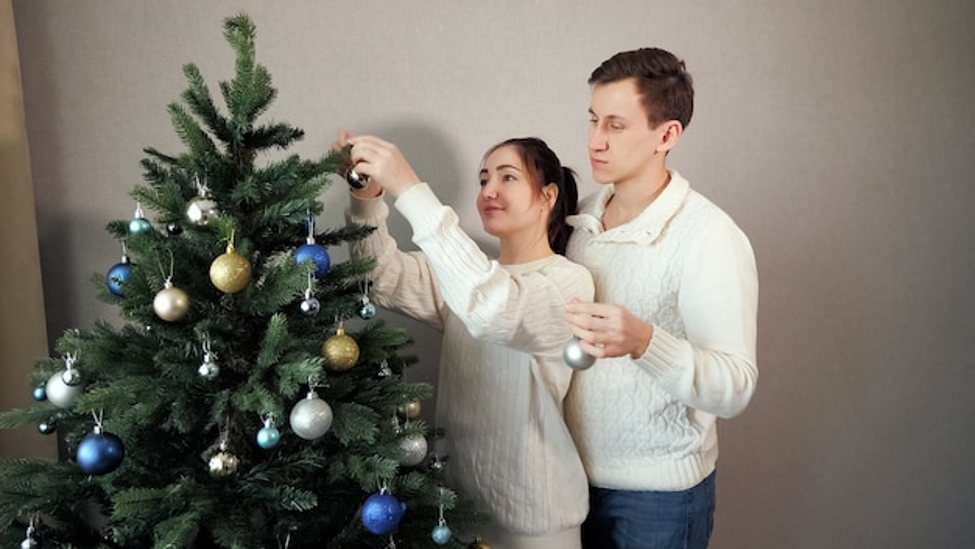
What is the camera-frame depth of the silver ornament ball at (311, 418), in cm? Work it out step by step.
Edge pixels: (295, 434), (327, 403)
True size across the line of sight ≈ 5.9 cm
Size in the image = √((327 − 295)² + (434 − 403)²) = 45 px
Focal length ≈ 680 px
Distance from the camera = focal length × true size ÷ size in the image = 680 × 5.9 ÷ 45 = 89.2 cm
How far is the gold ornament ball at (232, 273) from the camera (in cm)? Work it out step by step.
Edge pixels: (244, 256), (216, 288)
True size across the line of sight ≈ 5.6 cm
Size in the image = √((244 − 216)² + (288 − 256)²) = 43 px
Distance from the camera = focal length × true size ÷ size in the image = 680 × 5.6 ÷ 43 = 88.6 cm
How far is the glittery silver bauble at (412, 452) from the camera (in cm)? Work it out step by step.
Edge pixels: (413, 435), (413, 465)
True size across the line of sight ≈ 4.5 cm
Size in the image = 465 − 435 = 30 px
Distance from the camera = focal length × true size ÷ size in the image = 680 × 4.5 ÷ 30 = 102.0 cm
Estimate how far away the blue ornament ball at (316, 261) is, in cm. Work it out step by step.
Edge pixels: (294, 260), (330, 260)
True size across the line of sight ≈ 5.2 cm
Size in the image = 330 − 294 = 36 px
Distance from the camera = focal length × true size ÷ size in the image = 680 × 5.2 ÷ 36 = 98.2 cm
